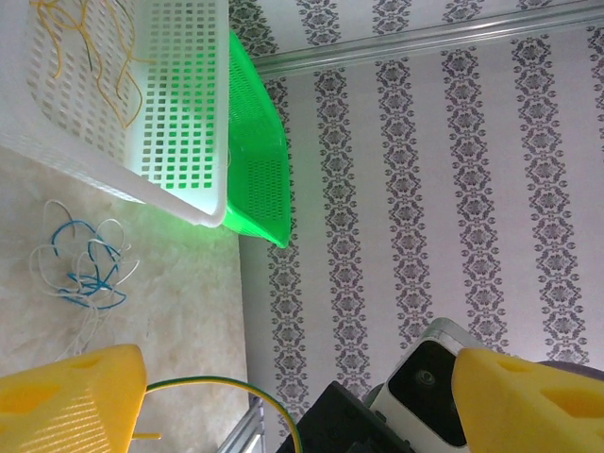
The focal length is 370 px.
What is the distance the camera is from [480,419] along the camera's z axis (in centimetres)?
8.2

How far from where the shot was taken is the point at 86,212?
349 mm

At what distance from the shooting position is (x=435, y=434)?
0.167m

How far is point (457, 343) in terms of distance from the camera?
159 millimetres

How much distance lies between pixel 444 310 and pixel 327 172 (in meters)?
0.373

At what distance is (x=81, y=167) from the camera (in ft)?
0.704

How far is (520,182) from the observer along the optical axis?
0.723 meters

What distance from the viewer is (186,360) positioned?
20.01 inches

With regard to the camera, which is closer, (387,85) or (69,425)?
(69,425)

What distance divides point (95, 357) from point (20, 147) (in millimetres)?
238

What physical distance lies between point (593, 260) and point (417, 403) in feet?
2.368

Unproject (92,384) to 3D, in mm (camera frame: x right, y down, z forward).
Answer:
(-40, 30, 72)

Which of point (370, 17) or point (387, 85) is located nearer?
point (370, 17)

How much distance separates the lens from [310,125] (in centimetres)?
81.9

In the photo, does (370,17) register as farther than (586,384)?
Yes

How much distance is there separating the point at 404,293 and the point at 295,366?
276 millimetres

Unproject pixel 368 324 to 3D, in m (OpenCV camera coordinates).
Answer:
(0.151, 0.196, 0.768)
